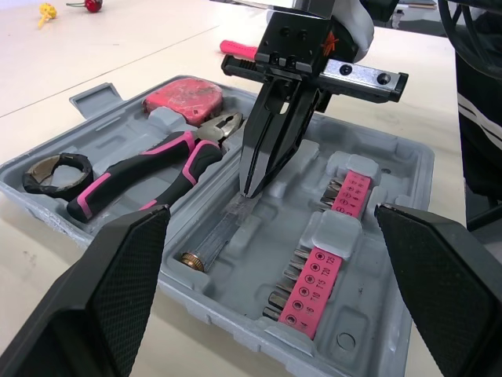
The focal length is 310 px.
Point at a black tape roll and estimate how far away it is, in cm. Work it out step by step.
Location: (42, 170)
Edges: (22, 177), (92, 177)
Span in pixels = 92 - 22 = 70 px
True span ≈ 4.4 cm
Depth = focal length × true span / span in pixels = 310 × 4.4 / 70 = 19.5 cm
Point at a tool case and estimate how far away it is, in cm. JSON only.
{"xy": [361, 338], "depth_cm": 13.8}
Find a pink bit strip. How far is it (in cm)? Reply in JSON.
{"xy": [82, 198], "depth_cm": 18.3}
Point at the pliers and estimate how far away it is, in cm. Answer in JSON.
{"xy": [199, 145], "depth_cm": 22.8}
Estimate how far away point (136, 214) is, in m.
0.086
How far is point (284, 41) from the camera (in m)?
0.165
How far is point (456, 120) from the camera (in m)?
0.317
